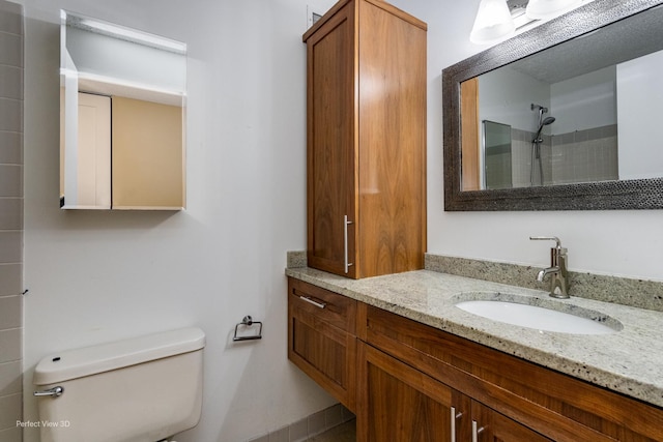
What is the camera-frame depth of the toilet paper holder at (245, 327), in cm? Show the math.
Opposite edges: (234, 328), (263, 328)
Physical size parallel to the image plane ≈ 14.5 cm
Apparent size = 263 − 234 = 29 px
Focal length ≈ 300 px
Distance = focal length × physical size ÷ apparent size = 300 × 14.5 ÷ 29 = 150.0 cm
